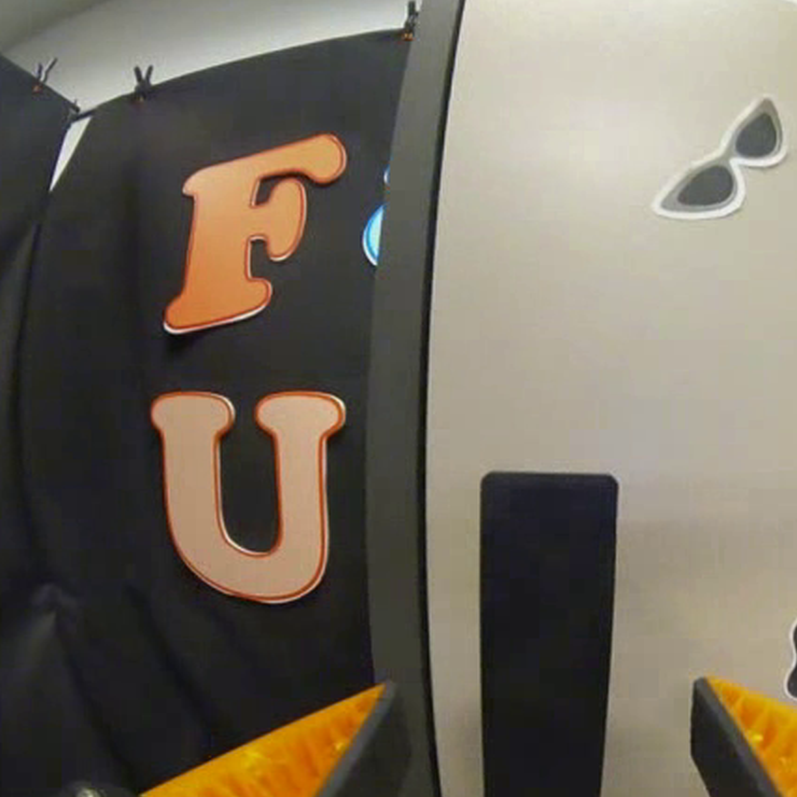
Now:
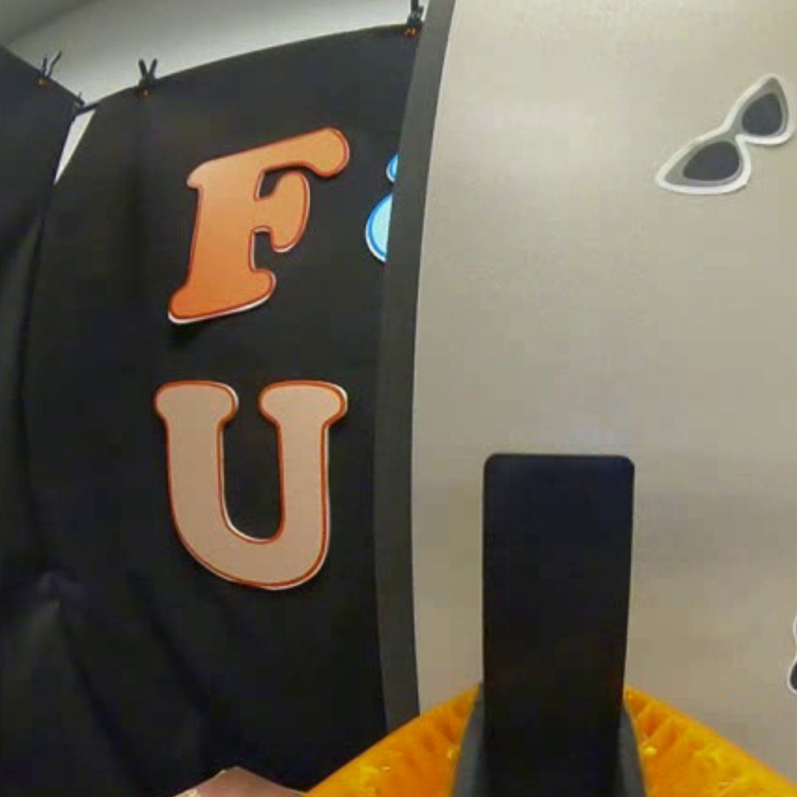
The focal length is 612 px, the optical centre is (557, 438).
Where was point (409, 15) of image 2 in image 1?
[405, 20]
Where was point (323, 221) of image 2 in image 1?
[320, 228]
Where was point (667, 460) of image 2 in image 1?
[661, 477]
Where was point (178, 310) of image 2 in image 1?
[174, 320]
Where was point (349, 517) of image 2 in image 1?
[346, 531]
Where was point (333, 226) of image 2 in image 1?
[329, 234]
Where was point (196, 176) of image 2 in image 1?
[192, 183]
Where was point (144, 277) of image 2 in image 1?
[140, 286]
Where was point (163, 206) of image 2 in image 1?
[158, 213]
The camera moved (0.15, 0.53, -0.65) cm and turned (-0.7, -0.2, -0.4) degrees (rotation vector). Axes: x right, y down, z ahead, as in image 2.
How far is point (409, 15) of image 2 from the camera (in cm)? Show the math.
Same point in image 1: (405, 20)
Lens distortion: too large to triangulate
Depth: about 74.2 cm
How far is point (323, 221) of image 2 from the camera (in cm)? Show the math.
Same point in image 1: (320, 228)
Lens distortion: too large to triangulate
Depth: about 71.4 cm
